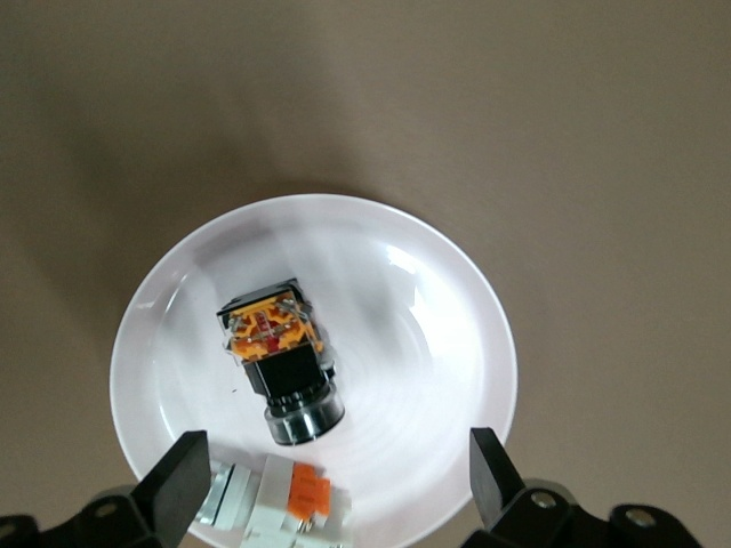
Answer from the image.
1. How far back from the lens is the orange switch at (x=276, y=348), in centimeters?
18
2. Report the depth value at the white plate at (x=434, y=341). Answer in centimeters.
21
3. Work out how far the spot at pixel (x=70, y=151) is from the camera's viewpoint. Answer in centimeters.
18
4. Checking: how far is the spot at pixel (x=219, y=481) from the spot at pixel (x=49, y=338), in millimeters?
101
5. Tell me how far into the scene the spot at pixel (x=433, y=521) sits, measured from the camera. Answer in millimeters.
223
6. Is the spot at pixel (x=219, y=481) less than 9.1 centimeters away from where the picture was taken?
No.
